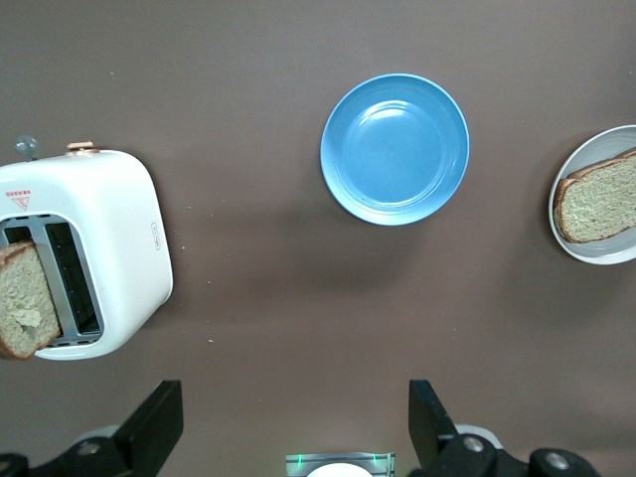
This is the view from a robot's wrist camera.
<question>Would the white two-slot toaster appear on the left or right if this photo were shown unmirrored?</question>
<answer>left</answer>
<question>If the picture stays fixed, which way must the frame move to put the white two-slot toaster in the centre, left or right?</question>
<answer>left</answer>
